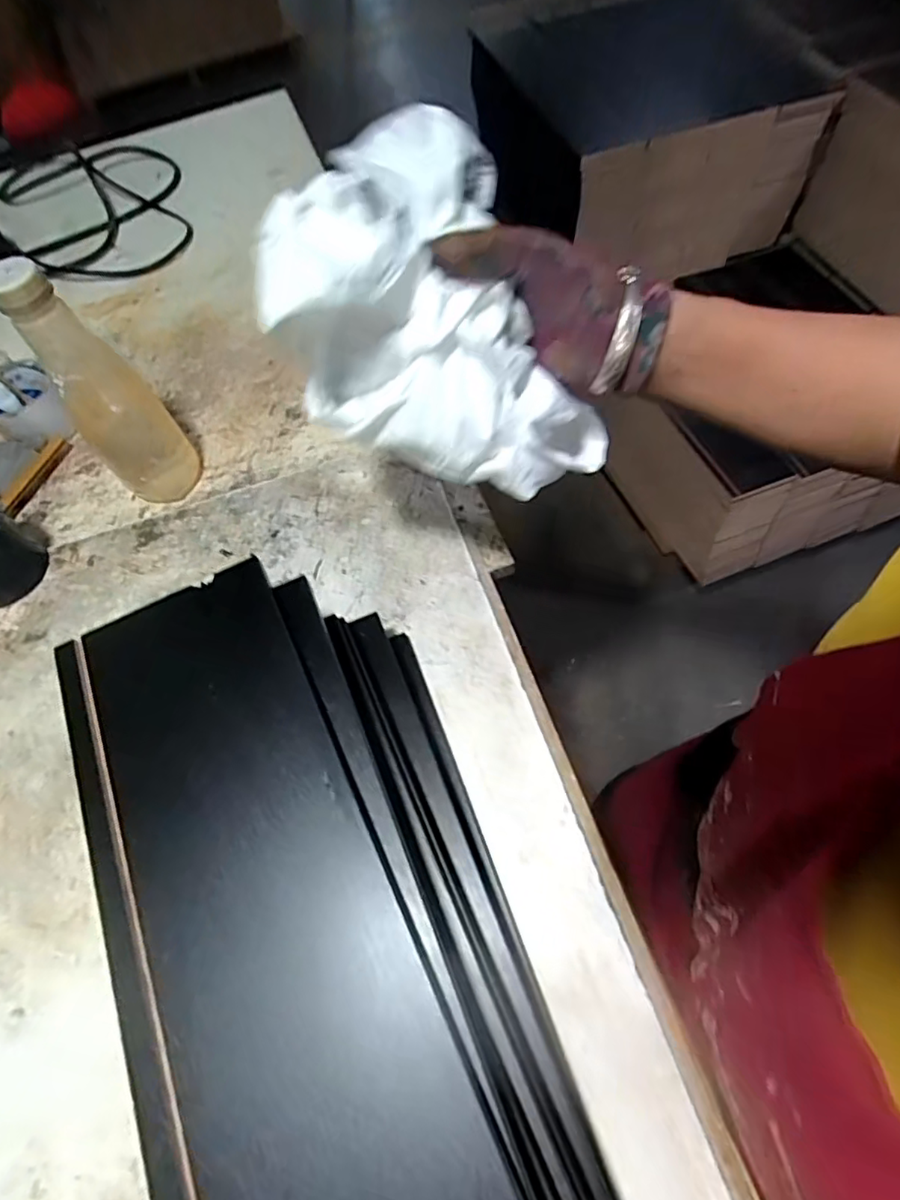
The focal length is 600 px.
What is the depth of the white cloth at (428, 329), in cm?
35.1
